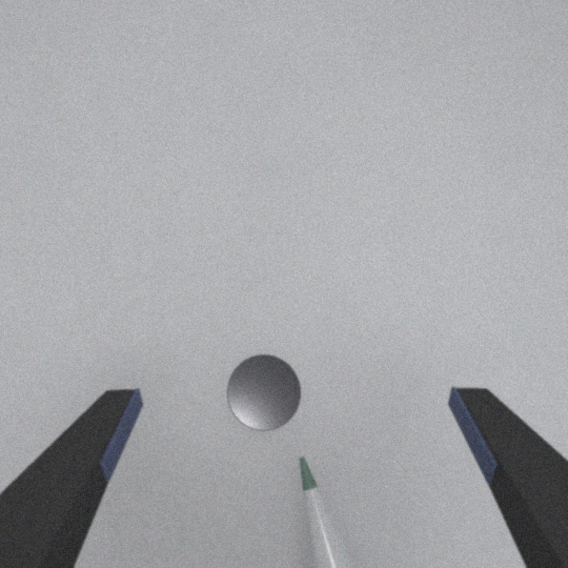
How far does the arm still need to advance before the fingertips are even with the coin at (263,392)? Report lengths in meters. Answer in JSON. -> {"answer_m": 0.026}
Please estimate how far the spot at (451,229) lies ahead of the gripper tips along its pointing axis. Report lengths in meters. Answer in JSON. -> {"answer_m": 0.090}
How far vertically does the spot at (451,229) sit from the gripper's forward line, in the gripper's own frame? Report lengths in meters. Answer in JSON. Count down as positive. -> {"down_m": -0.013}
pointing line of jaws within 0.04 m of the coin at (263,392)
Answer in JSON. -> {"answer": true}
